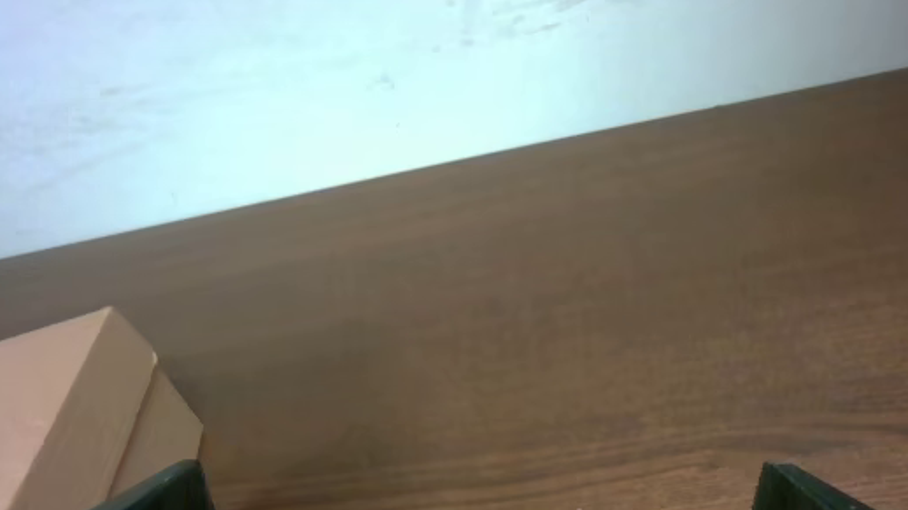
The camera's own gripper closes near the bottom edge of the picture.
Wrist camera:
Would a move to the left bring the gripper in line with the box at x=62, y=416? Yes.
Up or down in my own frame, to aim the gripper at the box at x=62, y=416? Down.
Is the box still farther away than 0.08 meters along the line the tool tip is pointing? Yes.
